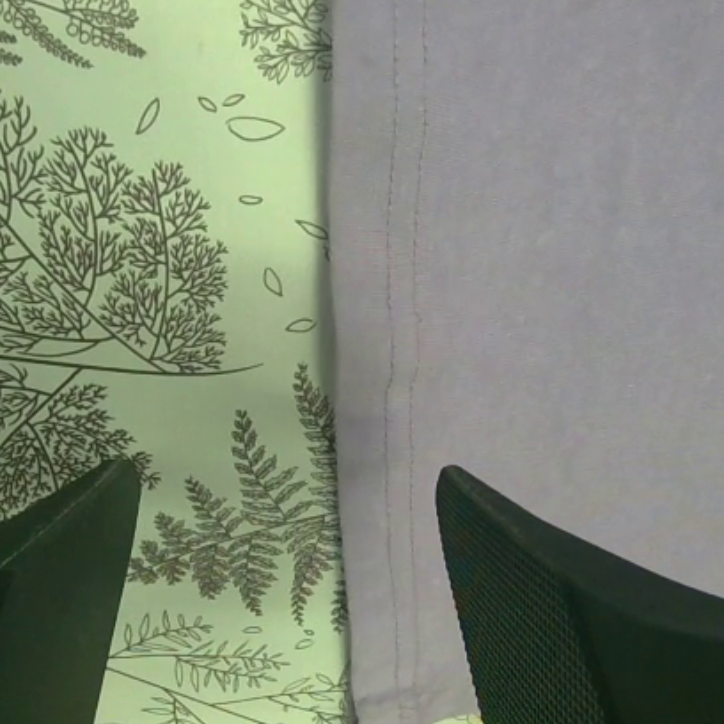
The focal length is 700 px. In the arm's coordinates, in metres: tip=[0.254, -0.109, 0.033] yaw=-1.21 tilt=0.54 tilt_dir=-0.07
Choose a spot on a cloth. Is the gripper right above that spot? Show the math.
Cloth: pixel (598, 171)
Where the gripper would land: (262, 439)
Error right in the image ≈ 0.077 m
Error up in the image ≈ 0.061 m
Image right, in the arm's axes = (cos(yaw), sin(yaw)) = (cos(-1.21), sin(-1.21)) = (0.353, -0.936)
Image up, in the arm's axes = (-sin(yaw), cos(yaw)) = (0.936, 0.353)
Move = error right × image right + error up × image up = 0.077 × (0.353, -0.936) + 0.061 × (0.936, 0.353) = (0.084, -0.051) m
Goal = tip + move = (0.254, -0.109) + (0.084, -0.051) = (0.338, -0.160) m
Length of the move = √(0.084² + (-0.051)²) = 0.098 m
Lined up (within 0.02 m)? 0.098 ≥ 0.02, so no
